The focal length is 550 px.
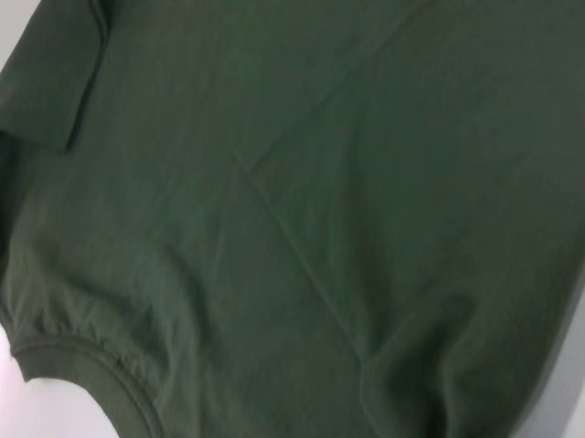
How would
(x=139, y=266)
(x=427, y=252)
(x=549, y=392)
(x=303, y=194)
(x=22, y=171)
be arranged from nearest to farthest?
1. (x=549, y=392)
2. (x=427, y=252)
3. (x=303, y=194)
4. (x=139, y=266)
5. (x=22, y=171)

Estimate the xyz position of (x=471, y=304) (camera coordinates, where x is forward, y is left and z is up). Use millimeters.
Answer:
(210, -65, -31)

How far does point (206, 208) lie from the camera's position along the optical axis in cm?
30.9

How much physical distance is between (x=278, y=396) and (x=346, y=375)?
37 mm

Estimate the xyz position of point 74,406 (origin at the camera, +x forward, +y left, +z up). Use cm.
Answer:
(34.4, 13.7, -11.4)

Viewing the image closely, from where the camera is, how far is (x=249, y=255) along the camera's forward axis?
0.28 m

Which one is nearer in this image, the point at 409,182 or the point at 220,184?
the point at 409,182

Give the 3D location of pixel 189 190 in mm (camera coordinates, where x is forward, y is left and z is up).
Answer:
(321, 63, 18)

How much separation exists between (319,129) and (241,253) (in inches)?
2.94

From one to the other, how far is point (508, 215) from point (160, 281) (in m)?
0.19

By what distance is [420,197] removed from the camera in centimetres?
23.2

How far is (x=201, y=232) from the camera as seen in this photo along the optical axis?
1.006 feet

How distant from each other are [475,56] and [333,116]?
0.232 feet

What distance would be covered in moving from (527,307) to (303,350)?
0.320ft

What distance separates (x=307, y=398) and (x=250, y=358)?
0.122 ft

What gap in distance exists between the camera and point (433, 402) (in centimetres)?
21.1

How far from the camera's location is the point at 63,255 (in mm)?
378

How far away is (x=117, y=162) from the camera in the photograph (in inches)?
14.60

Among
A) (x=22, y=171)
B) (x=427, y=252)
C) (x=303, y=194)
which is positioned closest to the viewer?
(x=427, y=252)

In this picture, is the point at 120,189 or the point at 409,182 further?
the point at 120,189

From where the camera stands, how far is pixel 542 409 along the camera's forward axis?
19.5cm

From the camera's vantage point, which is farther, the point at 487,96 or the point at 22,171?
the point at 22,171

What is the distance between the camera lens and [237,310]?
27.7cm
